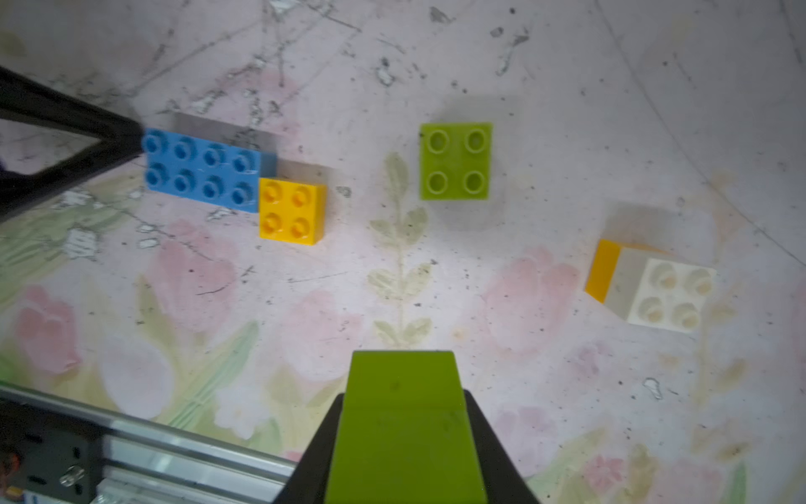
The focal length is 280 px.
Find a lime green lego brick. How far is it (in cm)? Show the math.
Pixel: (457, 144)
Edges: (420, 161), (489, 161)
Apparent size = 489 - 420 = 69 px
Physical size ≈ 3.0 cm
Depth = focal length × physical size / apparent size = 280 × 3.0 / 69 = 12.2 cm
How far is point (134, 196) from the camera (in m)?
0.178
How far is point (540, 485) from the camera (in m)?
0.210
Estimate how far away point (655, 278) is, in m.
0.131
